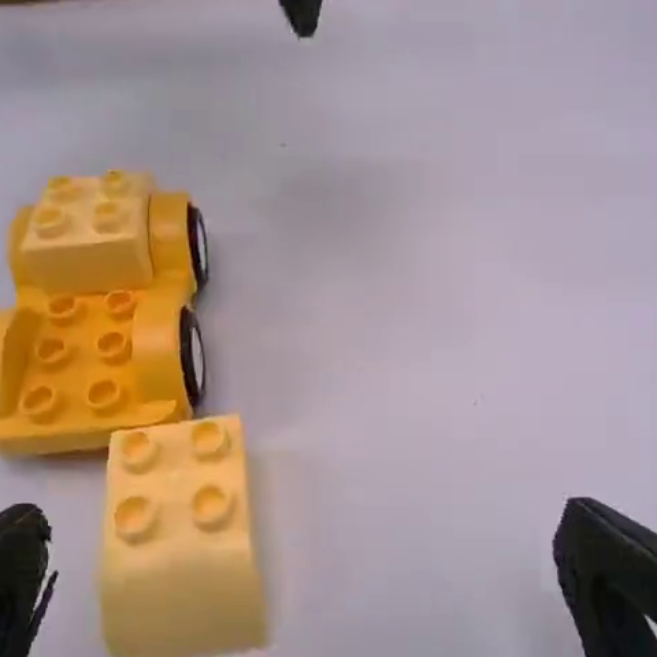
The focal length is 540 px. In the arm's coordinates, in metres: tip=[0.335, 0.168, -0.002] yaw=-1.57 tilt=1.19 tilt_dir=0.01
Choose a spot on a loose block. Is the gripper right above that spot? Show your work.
Loose block: at (184, 561)
Where the gripper would land: (309, 600)
Gap right in the picture ≈ -0.026 m
Gap up in the picture ≈ 0.002 m
Picture right, in the arm's axes = (cos(yaw), sin(yaw)) = (cos(-1.57), sin(-1.57)) = (0.001, -1.000)
Picture up, in the arm's axes = (-sin(yaw), cos(yaw)) = (1.000, 0.001)
Move = gap right * picture right + gap up * picture up = -0.026 * (0.001, -1.000) + 0.002 * (1.000, 0.001) = (0.002, 0.026) m
New position = tip + move = (0.335, 0.168) + (0.002, 0.026) = (0.337, 0.194) m
Length of the move = sqrt(0.002^2 + 0.026^2) = 0.026 m
Lined up (within 0.02 m)? 0.026 >= 0.02, so no
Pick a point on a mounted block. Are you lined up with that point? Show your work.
Mounted block: at (88, 249)
Where the gripper would land: (309, 600)
Gap right in the picture ≈ -0.061 m
Gap up in the picture ≈ 0.082 m
Picture right, in the arm's axes = (cos(yaw), sin(yaw)) = (cos(-1.57), sin(-1.57)) = (0.001, -1.000)
Picture up, in the arm's axes = (-sin(yaw), cos(yaw)) = (1.000, 0.001)
Move = gap right * picture right + gap up * picture up = -0.061 * (0.001, -1.000) + 0.082 * (1.000, 0.001) = (0.082, 0.061) m
New position = tip + move = (0.335, 0.168) + (0.082, 0.061) = (0.417, 0.229) m
Length of the move = sqrt(0.082^2 + 0.061^2) = 0.102 m
Lined up (within 0.02 m)? 0.102 >= 0.02, so no
